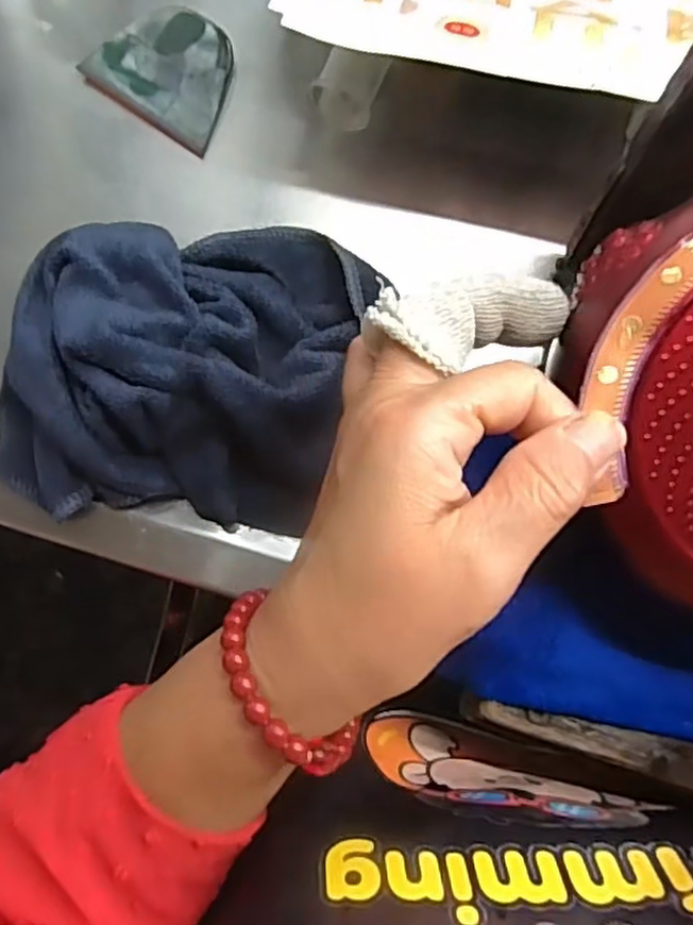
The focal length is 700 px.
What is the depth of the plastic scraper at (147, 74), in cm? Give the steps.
Endpoints: (83, 60), (210, 145)
Actual size: about 7.9 cm
Apparent size = sqrt((210 - 83)^2 + (145 - 60)^2) = 153 px
Distance from the camera = focal length * actual size / apparent size = 700 * 7.9 / 153 = 36.1 cm
